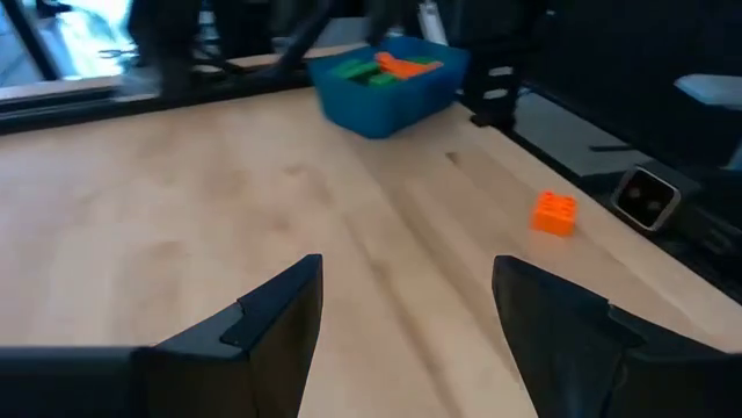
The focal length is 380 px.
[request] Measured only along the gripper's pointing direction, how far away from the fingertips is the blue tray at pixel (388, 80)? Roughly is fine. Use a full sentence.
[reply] The forward offset of the blue tray at pixel (388, 80) from the gripper's fingertips along the gripper's pointing direction is 370 mm.
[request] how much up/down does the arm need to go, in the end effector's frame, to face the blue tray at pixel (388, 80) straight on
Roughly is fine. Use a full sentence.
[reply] Viewed through the wrist-mounted camera, the blue tray at pixel (388, 80) is displaced vertically from the gripper's boresight by 51 mm up.
